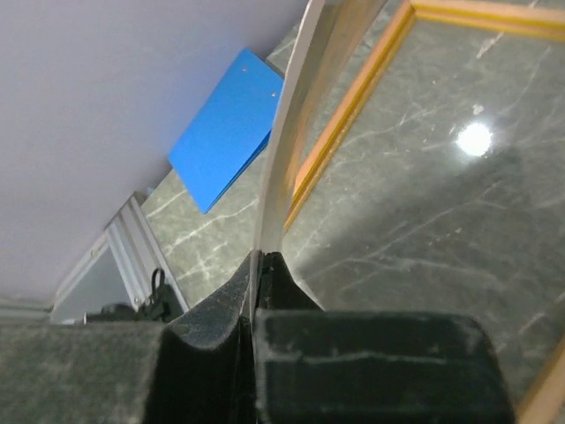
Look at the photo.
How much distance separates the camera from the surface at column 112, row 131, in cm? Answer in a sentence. The range from the camera to the surface at column 112, row 131 is 58.7 cm.
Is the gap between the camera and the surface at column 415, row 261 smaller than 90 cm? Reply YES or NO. YES
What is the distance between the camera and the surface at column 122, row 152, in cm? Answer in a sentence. Relative to the camera, the surface at column 122, row 152 sits at a depth of 61.9 cm.
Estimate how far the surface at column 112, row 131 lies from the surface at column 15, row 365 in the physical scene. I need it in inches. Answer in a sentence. The actual distance between the surface at column 15, row 365 and the surface at column 112, row 131 is close to 24.4 in.
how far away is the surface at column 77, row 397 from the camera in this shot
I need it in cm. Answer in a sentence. Along the camera's viewing axis, the surface at column 77, row 397 is 2.9 cm out.
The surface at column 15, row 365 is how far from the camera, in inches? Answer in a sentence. The surface at column 15, row 365 is at a depth of 1.2 in.
